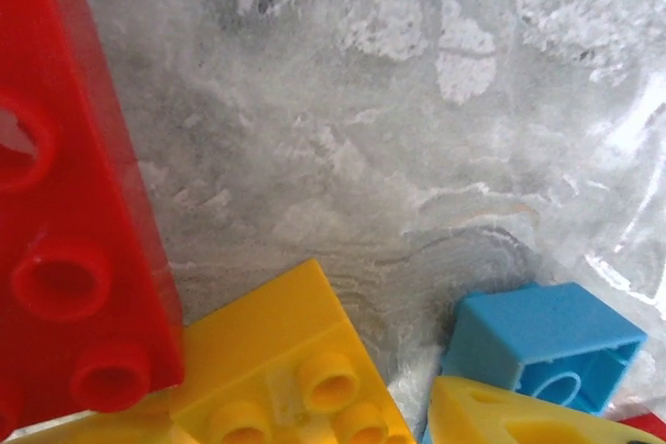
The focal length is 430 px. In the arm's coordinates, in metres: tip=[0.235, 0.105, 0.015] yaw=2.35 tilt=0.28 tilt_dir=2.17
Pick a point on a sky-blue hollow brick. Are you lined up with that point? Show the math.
Sky-blue hollow brick: pixel (545, 341)
Spot straight below the gripper: (320, 399)
Error right in the picture ≈ 0.041 m
Error up in the picture ≈ 0.017 m
Picture right, in the arm's axes = (cos(yaw), sin(yaw)) = (cos(2.35), sin(2.35)) = (-0.703, 0.711)
Picture up, in the arm's axes = (-sin(yaw), cos(yaw)) = (-0.711, -0.703)
Move = error right × picture right + error up × picture up = 0.041 × (-0.703, 0.711) + 0.017 × (-0.711, -0.703) = (-0.041, 0.017) m
Target = tip + move = (0.235, 0.105) + (-0.041, 0.017) = (0.194, 0.122) m
Distance to move = √((-0.041)² + 0.017²) = 0.044 m
Lined up (within 0.02 m)? 0.044 ≥ 0.02, so no
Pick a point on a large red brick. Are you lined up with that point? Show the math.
Large red brick: pixel (51, 225)
Spot straight below the gripper: (320, 399)
Error right in the picture ≈ -0.035 m
Error up in the picture ≈ 0.056 m
Picture right, in the arm's axes = (cos(yaw), sin(yaw)) = (cos(2.35), sin(2.35)) = (-0.703, 0.711)
Picture up, in the arm's axes = (-sin(yaw), cos(yaw)) = (-0.711, -0.703)
Move = error right × picture right + error up × picture up = -0.035 × (-0.703, 0.711) + 0.056 × (-0.711, -0.703) = (-0.015, -0.064) m
Target = tip + move = (0.235, 0.105) + (-0.015, -0.064) = (0.220, 0.041) m
Distance to move = √((-0.015)² + (-0.064)²) = 0.066 m
Lined up (within 0.02 m)? 0.066 ≥ 0.02, so no
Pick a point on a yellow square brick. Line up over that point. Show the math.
Yellow square brick: pixel (292, 401)
Spot straight below the gripper: (320, 399)
Error right in the picture ≈ -0.009 m
Error up in the picture ≈ 0.016 m
Picture right, in the arm's axes = (cos(yaw), sin(yaw)) = (cos(2.35), sin(2.35)) = (-0.703, 0.711)
Picture up, in the arm's axes = (-sin(yaw), cos(yaw)) = (-0.711, -0.703)
Move = error right × picture right + error up × picture up = -0.009 × (-0.703, 0.711) + 0.016 × (-0.711, -0.703) = (-0.005, -0.018) m
Target = tip + move = (0.235, 0.105) + (-0.005, -0.018) = (0.230, 0.087) m
Distance to move = √((-0.005)² + (-0.018)²) = 0.019 m
Already lined up (within 0.02 m)? 0.019 < 0.02, so yes
